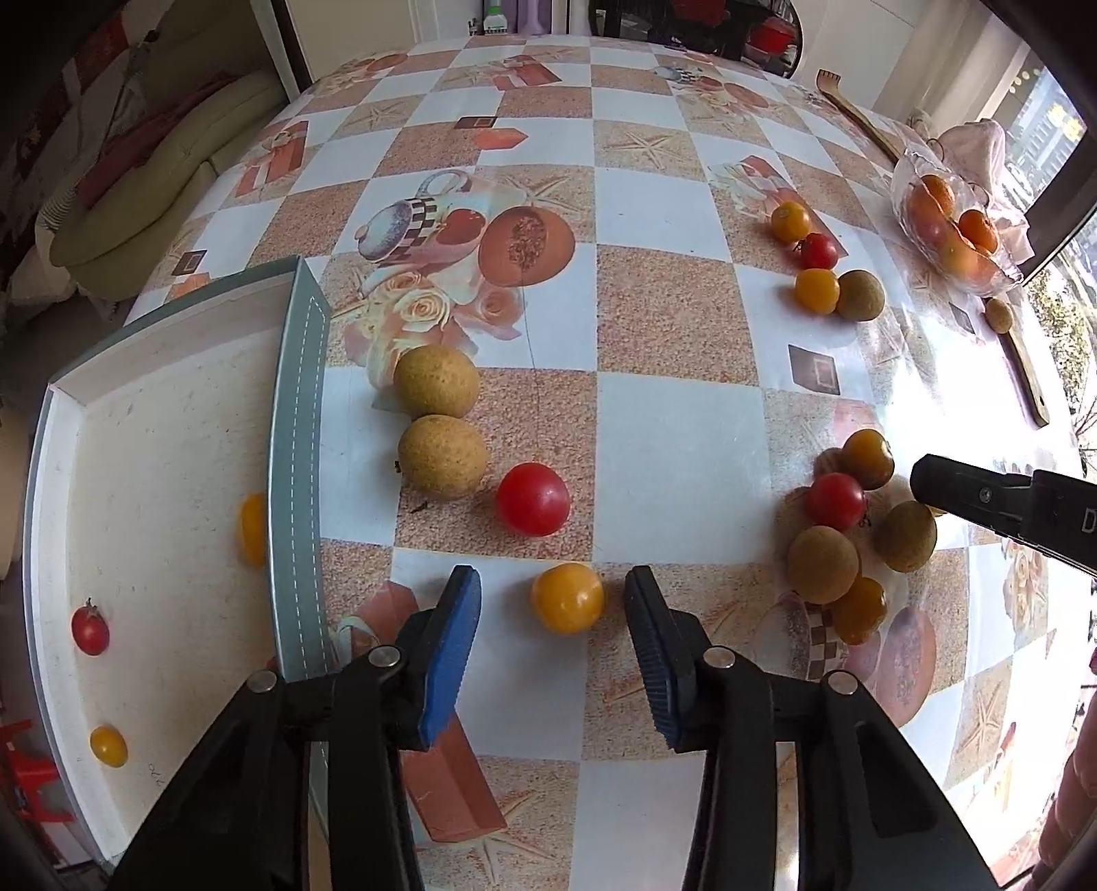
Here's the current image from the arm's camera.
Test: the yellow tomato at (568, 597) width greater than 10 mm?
yep
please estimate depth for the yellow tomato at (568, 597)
roughly 11.1 cm
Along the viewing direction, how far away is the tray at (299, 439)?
roughly 12.0 cm
